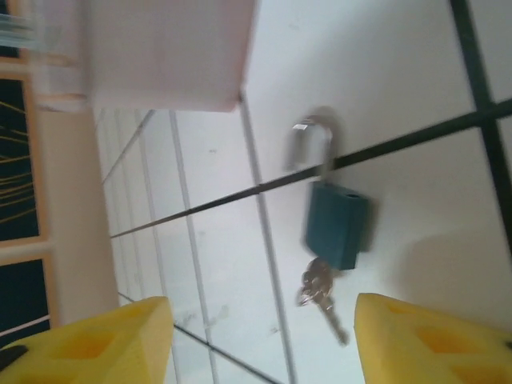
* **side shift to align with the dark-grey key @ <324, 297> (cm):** 2.5 to the right
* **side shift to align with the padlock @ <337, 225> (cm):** 2.5 to the right
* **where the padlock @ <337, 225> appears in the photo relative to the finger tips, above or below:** above
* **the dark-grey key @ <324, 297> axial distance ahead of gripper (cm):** 2.6
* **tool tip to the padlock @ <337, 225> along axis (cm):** 2.1
